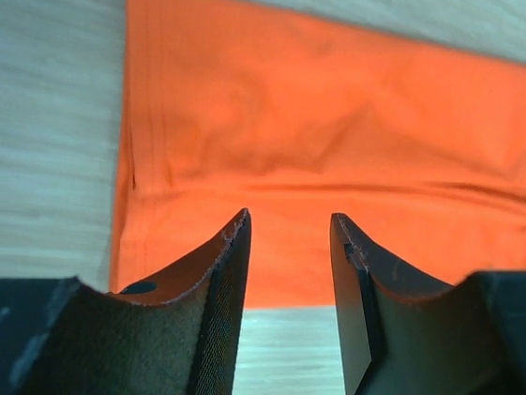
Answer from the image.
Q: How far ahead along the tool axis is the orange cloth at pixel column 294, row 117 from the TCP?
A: It's 0.09 meters.
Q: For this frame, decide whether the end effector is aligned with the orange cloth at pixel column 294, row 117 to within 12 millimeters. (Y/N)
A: N
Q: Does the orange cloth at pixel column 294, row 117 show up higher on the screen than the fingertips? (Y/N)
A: Y.
